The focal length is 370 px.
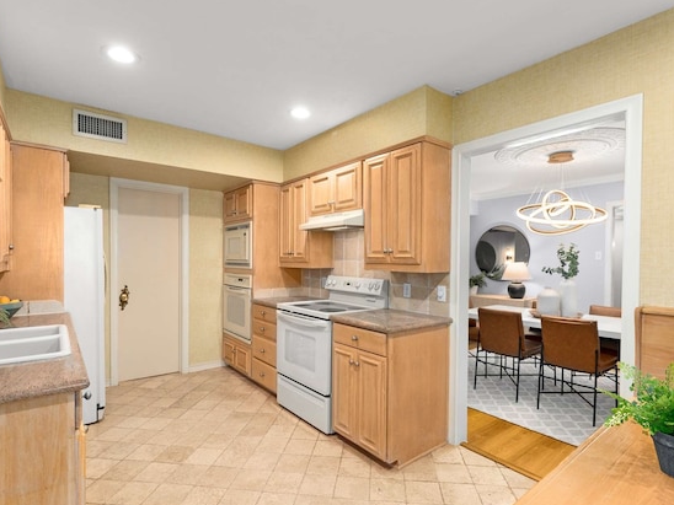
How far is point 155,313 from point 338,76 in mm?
3129

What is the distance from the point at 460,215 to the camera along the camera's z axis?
8.60ft

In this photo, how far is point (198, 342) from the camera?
4.30 m

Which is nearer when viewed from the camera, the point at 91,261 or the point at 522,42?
the point at 522,42

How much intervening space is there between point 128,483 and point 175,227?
8.81 feet

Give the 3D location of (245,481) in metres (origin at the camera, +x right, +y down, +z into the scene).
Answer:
(-0.54, 1.37, 2.18)

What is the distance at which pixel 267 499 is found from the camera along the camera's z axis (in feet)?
6.62

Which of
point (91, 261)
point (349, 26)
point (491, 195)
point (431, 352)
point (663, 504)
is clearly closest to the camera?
point (663, 504)

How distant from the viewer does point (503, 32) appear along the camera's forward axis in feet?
6.52

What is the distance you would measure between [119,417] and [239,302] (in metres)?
1.49

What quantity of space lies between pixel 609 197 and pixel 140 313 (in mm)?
6134

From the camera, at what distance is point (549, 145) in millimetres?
3735

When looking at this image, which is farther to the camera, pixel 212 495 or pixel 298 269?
pixel 298 269

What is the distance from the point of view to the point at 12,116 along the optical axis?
2.73m

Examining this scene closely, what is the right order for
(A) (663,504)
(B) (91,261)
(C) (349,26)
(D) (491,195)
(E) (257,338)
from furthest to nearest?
(D) (491,195), (E) (257,338), (B) (91,261), (C) (349,26), (A) (663,504)

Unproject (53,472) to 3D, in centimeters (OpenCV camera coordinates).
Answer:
(-88, 68, 115)

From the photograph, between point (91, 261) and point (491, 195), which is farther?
point (491, 195)

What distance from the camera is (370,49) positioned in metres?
2.17

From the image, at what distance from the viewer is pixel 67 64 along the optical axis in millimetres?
2375

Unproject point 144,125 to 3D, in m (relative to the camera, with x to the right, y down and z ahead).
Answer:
(-1.62, -1.06, 3.23)

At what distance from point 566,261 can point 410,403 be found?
4.32m

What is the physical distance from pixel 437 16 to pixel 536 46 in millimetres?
645

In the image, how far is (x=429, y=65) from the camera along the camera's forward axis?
231 centimetres
